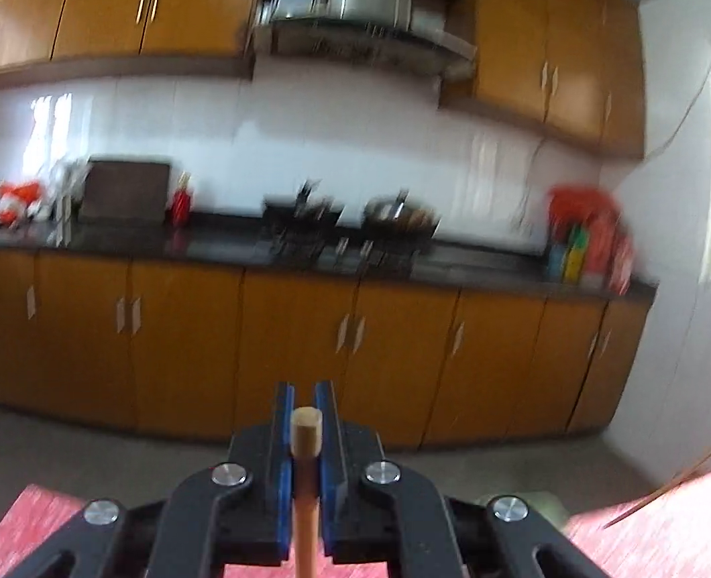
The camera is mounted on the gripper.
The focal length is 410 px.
* **the point at (255, 10) depth:** 1.3 m.
* **measured distance the point at (387, 16) to the chopstick at pixel (304, 547):** 1.8 m.
* **camera range to the point at (131, 206):** 1.6 m.
* **camera depth of the chopstick at pixel (304, 547):** 0.1 m.
